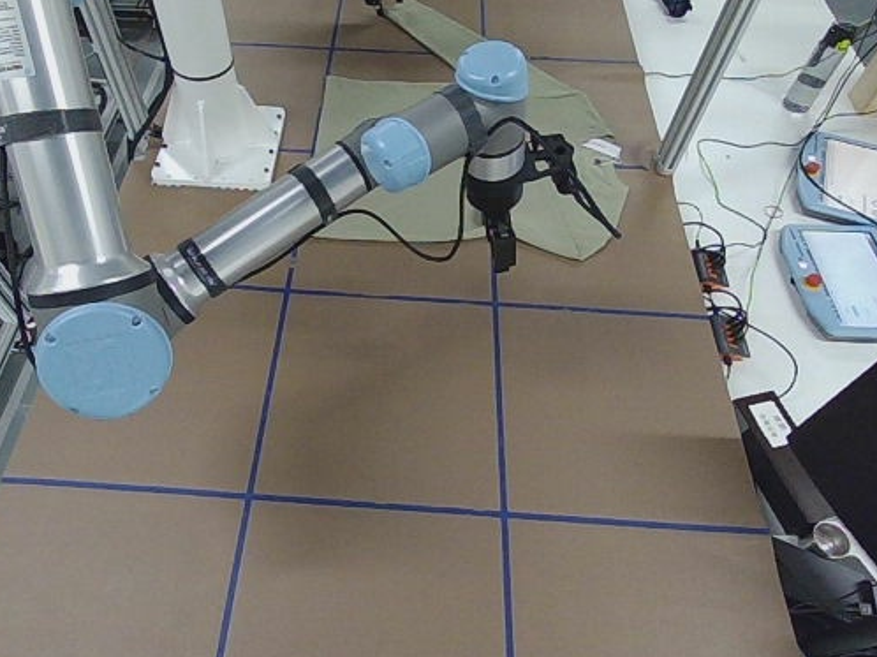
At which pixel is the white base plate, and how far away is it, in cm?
(215, 136), 138.1 cm
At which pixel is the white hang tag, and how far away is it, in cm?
(596, 145), 148.4 cm
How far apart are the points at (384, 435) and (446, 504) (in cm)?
15.0
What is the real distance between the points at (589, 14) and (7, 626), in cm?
191.4
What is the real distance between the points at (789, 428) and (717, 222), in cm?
56.5
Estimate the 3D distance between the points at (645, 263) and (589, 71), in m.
0.626
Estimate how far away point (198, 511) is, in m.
1.007
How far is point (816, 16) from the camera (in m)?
1.998
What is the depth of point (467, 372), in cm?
115.2
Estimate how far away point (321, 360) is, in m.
1.161
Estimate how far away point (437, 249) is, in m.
1.314
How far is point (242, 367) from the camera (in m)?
1.155
